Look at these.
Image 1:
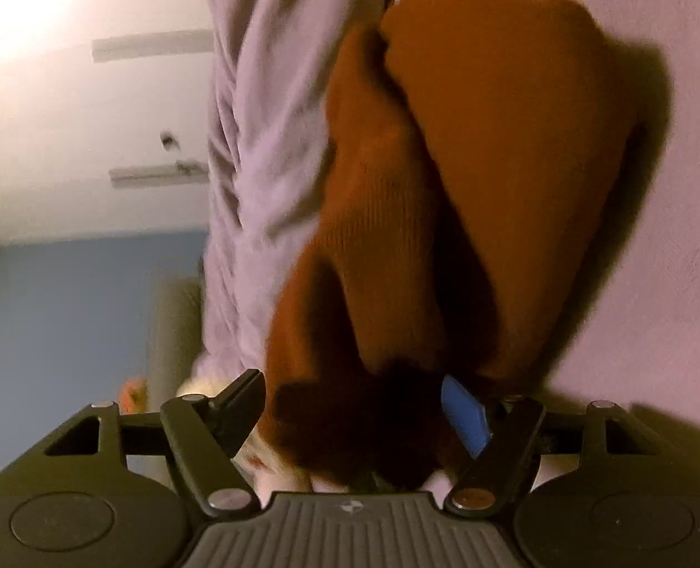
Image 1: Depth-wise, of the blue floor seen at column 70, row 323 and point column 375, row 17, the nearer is point column 375, row 17.
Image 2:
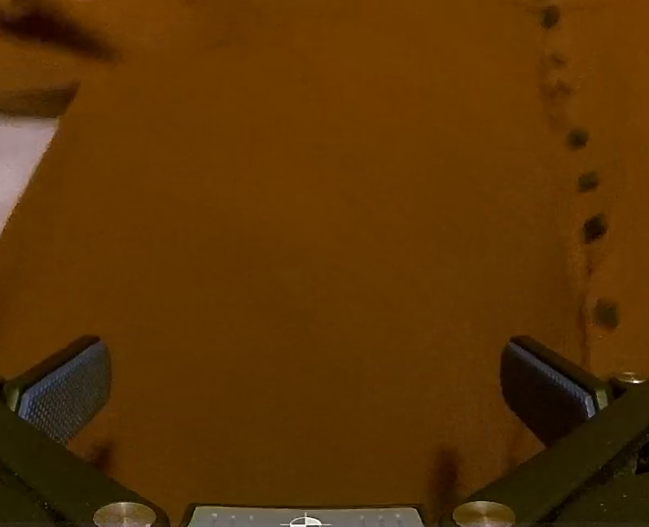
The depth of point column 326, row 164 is 246 mm.
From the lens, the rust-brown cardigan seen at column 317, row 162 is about 247 mm away.
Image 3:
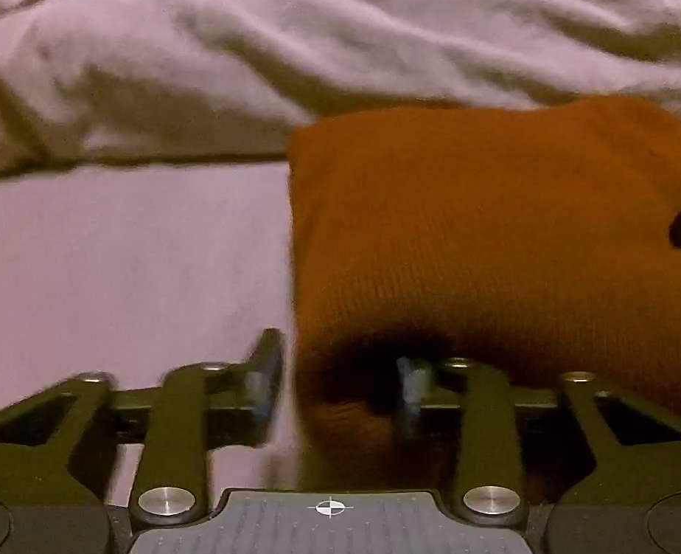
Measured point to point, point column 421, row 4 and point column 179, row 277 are 261 mm apart.
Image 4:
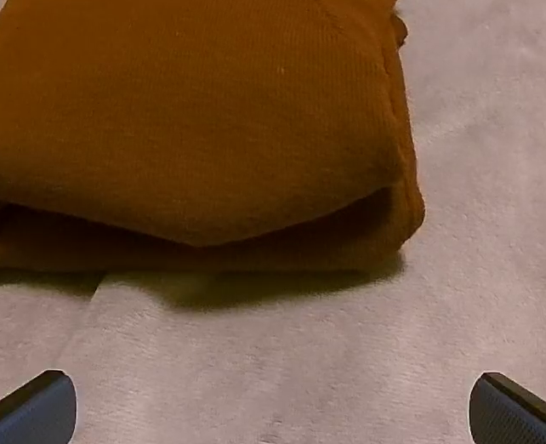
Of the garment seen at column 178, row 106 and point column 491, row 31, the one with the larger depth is point column 491, row 31.
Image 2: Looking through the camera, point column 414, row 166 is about 247 mm away.
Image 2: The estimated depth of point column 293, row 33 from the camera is 296 mm.
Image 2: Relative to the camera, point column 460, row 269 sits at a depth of 216 mm.
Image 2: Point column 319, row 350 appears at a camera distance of 200 mm.
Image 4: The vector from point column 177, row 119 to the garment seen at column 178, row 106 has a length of 6 mm.
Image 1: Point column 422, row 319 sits 139 mm from the camera.
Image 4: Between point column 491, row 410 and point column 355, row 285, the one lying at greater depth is point column 355, row 285.
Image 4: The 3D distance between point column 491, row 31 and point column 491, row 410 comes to 294 mm.
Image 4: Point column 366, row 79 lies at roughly 232 mm from the camera.
